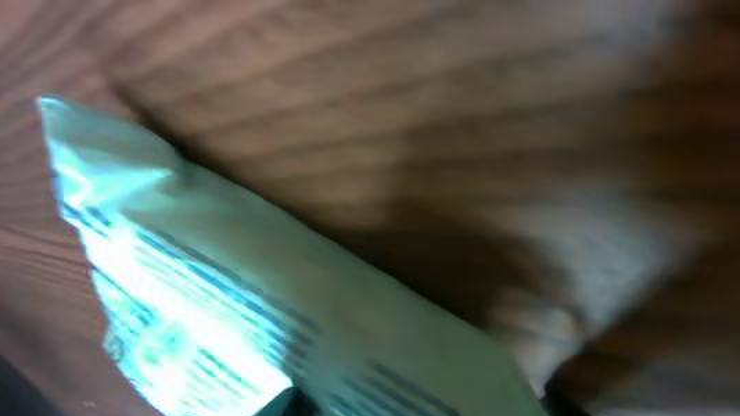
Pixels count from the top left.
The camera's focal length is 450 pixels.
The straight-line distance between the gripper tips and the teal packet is 1.7 in.
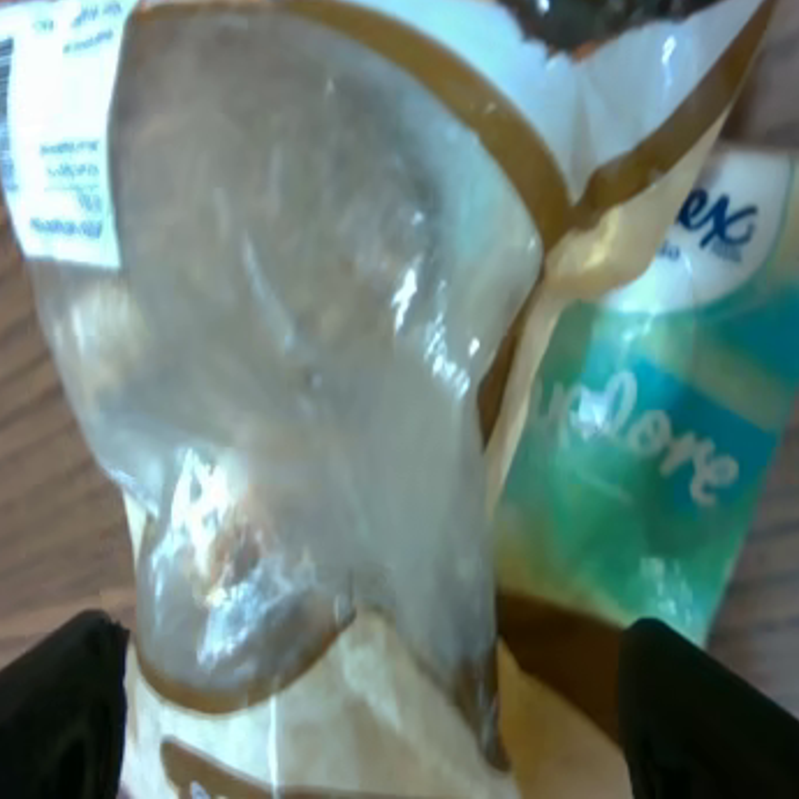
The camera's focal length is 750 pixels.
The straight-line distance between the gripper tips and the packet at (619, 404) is 1.7 in.
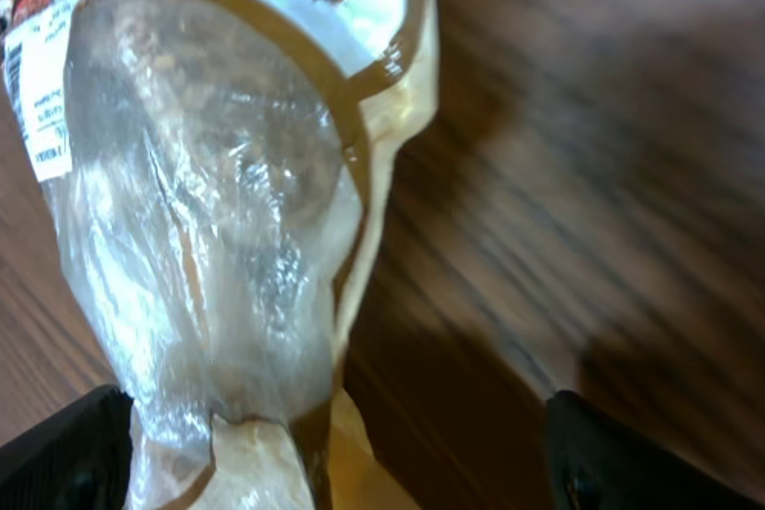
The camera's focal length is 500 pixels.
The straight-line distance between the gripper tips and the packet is 2.5 in.
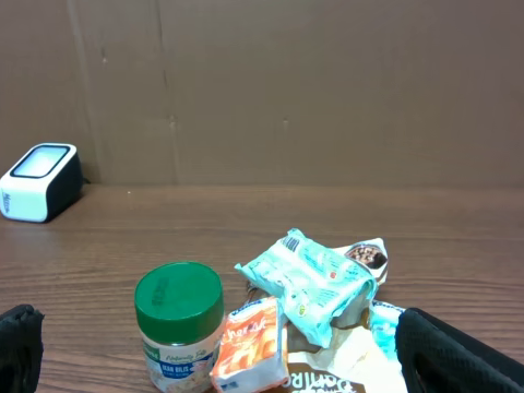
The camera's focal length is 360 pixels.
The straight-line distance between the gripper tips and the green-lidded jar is 6.1 in.
